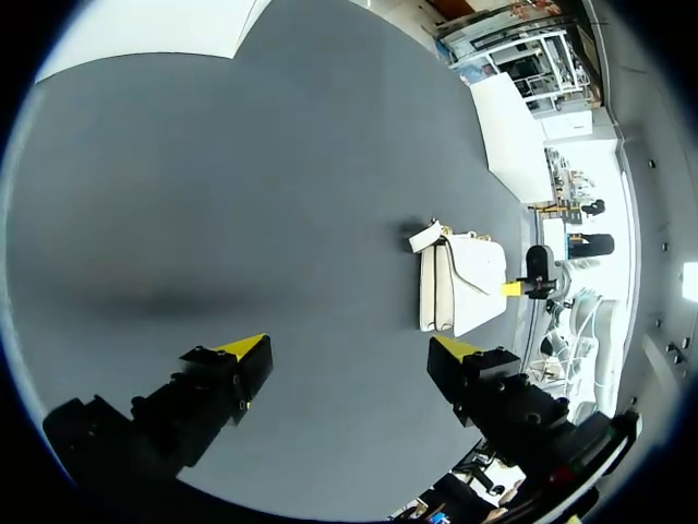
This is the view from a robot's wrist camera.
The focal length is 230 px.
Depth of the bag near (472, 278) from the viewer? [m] 0.301 metres
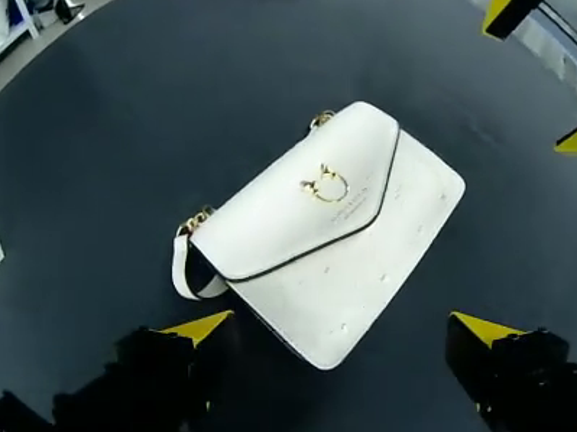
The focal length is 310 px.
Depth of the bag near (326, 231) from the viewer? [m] 0.213 metres
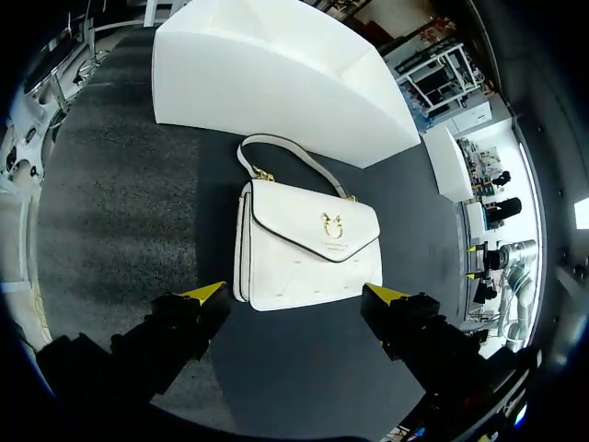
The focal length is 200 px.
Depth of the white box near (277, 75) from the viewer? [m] 0.153 metres
